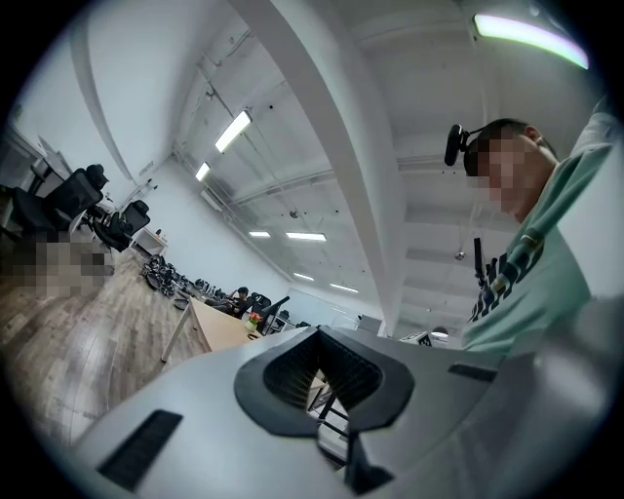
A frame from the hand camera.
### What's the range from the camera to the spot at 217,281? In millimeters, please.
Its depth is about 5316 millimeters.

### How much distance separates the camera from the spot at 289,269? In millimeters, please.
Its depth is about 7746 millimeters.

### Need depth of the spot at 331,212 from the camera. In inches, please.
I'd say 144.5 inches.

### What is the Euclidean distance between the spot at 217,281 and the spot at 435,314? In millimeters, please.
approx 9454 millimeters

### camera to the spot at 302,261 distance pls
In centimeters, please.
Roughly 768.8 centimeters from the viewpoint.

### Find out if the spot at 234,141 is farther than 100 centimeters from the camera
yes

